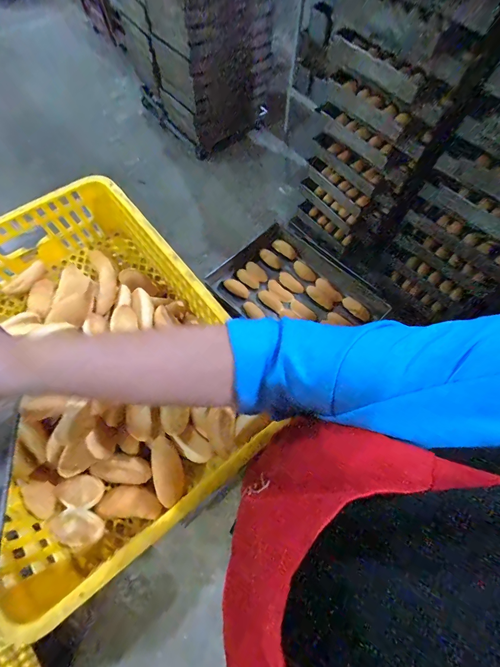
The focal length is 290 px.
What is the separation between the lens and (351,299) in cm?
101.0

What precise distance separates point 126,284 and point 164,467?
0.36m

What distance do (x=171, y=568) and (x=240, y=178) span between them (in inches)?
68.99

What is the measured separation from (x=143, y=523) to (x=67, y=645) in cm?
103.1

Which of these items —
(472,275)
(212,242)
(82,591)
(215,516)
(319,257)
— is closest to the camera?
(82,591)

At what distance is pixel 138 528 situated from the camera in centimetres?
46.6

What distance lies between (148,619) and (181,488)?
1.07 metres

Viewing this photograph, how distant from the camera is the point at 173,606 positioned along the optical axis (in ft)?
3.70

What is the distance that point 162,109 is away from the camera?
2081 millimetres

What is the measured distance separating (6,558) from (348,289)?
100.7 centimetres

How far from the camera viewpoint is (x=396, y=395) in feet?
0.65

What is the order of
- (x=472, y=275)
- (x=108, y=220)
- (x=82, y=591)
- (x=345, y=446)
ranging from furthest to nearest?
(x=472, y=275) → (x=108, y=220) → (x=82, y=591) → (x=345, y=446)

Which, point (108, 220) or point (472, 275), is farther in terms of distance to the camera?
point (472, 275)

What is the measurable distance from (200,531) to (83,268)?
111.0 centimetres

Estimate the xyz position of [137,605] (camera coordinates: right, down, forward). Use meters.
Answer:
(-0.421, 1.018, 1.105)

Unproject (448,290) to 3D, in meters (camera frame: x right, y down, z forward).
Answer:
(0.622, -0.136, 0.924)

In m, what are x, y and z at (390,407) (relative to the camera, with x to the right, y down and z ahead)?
(0.094, 0.050, 0.199)

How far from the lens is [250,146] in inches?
52.31

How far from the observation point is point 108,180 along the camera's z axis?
0.58 meters

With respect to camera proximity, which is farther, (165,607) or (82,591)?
(165,607)

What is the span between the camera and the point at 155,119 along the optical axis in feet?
7.12

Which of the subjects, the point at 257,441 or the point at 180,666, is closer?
the point at 257,441

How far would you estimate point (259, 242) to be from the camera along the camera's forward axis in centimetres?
107.2
